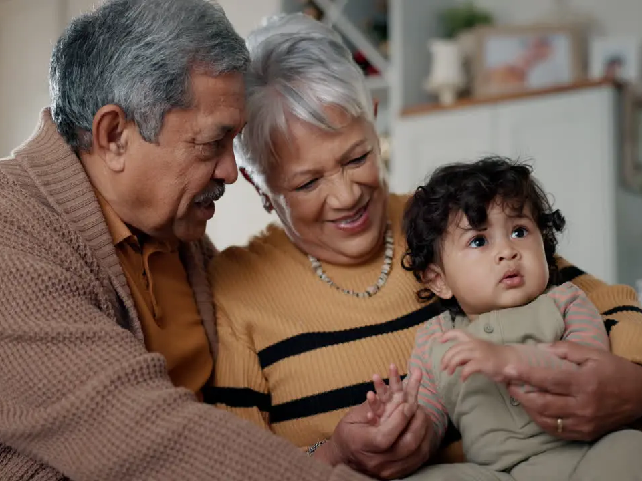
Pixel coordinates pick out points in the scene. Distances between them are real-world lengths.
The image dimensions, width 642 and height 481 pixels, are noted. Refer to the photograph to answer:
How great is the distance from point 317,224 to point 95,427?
757 millimetres

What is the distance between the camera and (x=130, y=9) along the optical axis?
4.76 ft

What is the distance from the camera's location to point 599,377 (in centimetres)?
128

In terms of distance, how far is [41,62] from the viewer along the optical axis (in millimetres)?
5322

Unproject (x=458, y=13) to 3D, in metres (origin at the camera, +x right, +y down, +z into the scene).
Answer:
(0.70, -1.16, 4.51)

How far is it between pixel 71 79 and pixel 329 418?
753 mm

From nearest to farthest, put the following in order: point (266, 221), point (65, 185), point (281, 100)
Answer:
point (65, 185) → point (281, 100) → point (266, 221)

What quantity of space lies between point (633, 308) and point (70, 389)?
0.96 metres

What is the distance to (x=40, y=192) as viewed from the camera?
139 centimetres

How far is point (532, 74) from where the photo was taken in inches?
164

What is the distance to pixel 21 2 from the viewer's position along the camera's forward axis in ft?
17.8

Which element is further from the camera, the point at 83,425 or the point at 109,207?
the point at 109,207

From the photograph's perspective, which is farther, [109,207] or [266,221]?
[266,221]

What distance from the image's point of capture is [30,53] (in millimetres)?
5365

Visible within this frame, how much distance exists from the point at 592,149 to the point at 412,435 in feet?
8.97

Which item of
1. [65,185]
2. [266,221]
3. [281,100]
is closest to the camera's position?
[65,185]

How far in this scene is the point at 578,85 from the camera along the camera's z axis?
3.78m

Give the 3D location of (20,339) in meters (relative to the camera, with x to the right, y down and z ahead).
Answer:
(-0.40, 0.13, 1.17)

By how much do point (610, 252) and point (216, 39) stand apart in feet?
8.62

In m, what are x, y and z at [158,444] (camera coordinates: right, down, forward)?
(-0.20, 0.26, 1.11)

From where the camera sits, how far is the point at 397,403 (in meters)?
1.29

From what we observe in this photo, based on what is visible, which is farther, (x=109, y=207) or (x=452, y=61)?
(x=452, y=61)

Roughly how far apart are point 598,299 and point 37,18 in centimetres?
455
